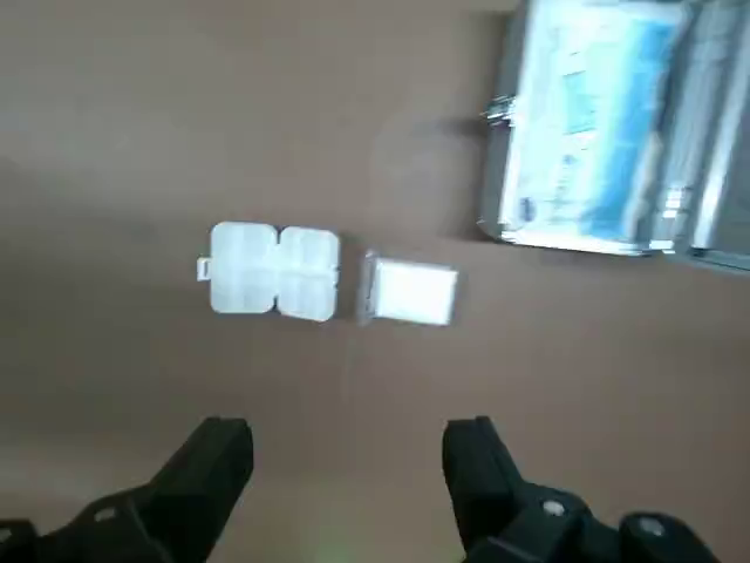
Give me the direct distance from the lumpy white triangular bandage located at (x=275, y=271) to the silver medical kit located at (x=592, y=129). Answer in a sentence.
It's about 38.3 cm.
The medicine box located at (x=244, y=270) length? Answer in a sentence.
My estimate is 17.0 cm.
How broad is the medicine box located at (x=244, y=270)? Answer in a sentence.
It measures about 10.8 cm.
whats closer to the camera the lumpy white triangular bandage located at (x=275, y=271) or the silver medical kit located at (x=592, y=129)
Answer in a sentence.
The silver medical kit is closest.
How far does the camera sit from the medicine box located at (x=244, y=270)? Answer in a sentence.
That's 55.7 cm.
